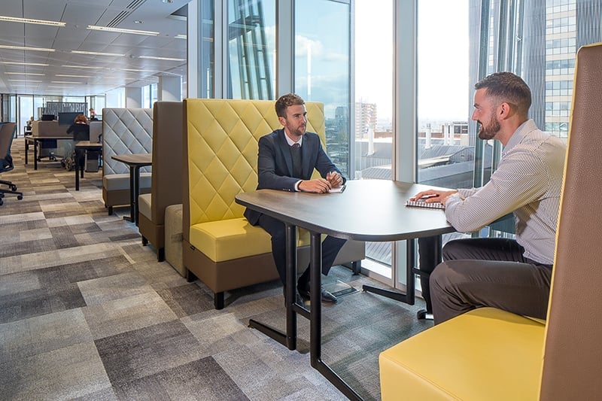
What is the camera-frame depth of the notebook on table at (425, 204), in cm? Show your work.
Opposite edges: (405, 202), (444, 206)
True size across the line of sight ≈ 16.0 cm
Size in the image = √((444 − 405)² + (206 − 202)²) = 39 px
Focal length ≈ 440 px
Distance from the camera = focal length × true size ÷ size in the image = 440 × 16.0 ÷ 39 = 180.5 cm
